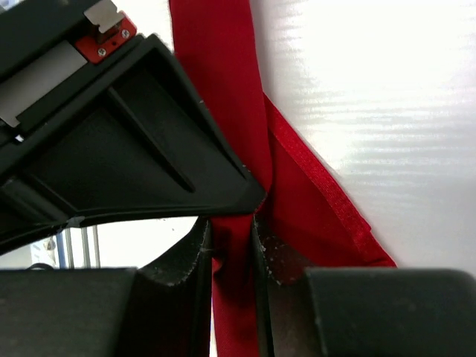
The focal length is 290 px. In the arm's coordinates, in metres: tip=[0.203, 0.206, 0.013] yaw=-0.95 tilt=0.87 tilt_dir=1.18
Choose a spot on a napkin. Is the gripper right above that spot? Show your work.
Napkin: at (216, 74)
Going straight down, the gripper lands at: (232, 219)
Gap right in the image ≈ -0.002 m
Gap up in the image ≈ 0.071 m
Image right, in the arm's axes = (cos(yaw), sin(yaw)) = (cos(-0.95), sin(-0.95)) = (0.582, -0.813)
Image up, in the arm's axes = (-sin(yaw), cos(yaw)) = (0.813, 0.582)
Move = gap right × image right + gap up × image up = -0.002 × (0.582, -0.813) + 0.071 × (0.813, 0.582) = (0.057, 0.043) m
Target = tip + move = (0.203, 0.206) + (0.057, 0.043) = (0.260, 0.249) m
Distance to move = √(0.057² + 0.043²) = 0.071 m
Lined up (within 0.02 m)? 0.071 ≥ 0.02, so no
